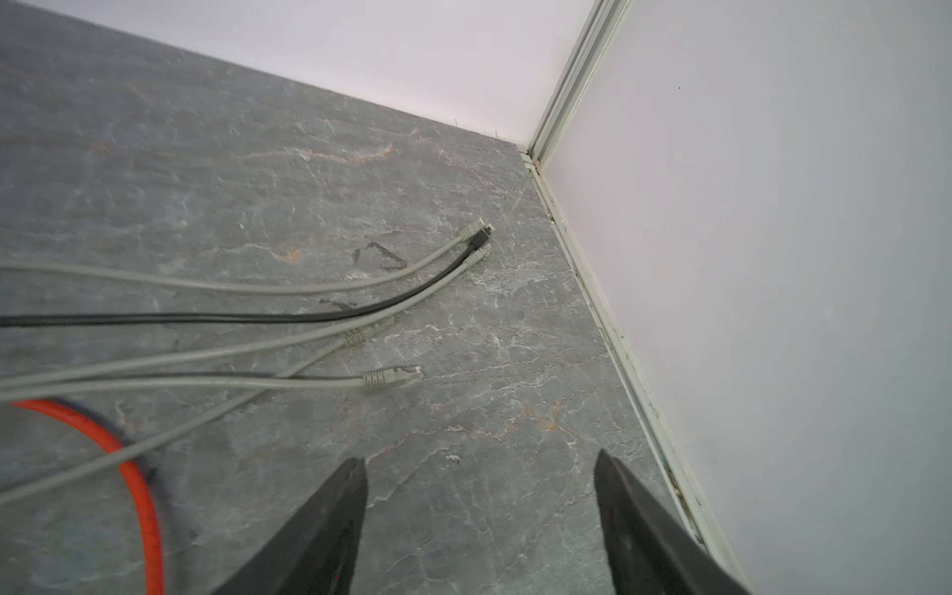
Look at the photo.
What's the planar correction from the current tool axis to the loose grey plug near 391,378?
left: 6.1 centimetres; down: 7.5 centimetres

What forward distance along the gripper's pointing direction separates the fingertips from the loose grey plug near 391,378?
roughly 12.4 centimetres

